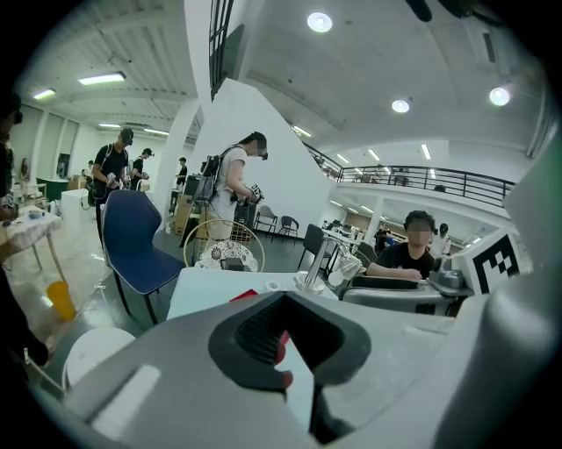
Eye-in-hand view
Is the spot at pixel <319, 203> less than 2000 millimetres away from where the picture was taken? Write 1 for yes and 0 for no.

0

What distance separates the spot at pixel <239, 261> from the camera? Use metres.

0.791 metres

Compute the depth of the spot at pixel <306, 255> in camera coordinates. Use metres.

2.858 metres

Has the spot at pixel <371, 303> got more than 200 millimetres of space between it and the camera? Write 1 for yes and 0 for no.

0

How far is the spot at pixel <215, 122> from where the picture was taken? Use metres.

2.260 metres

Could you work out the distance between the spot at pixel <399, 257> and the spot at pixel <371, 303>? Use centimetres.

101.4 centimetres

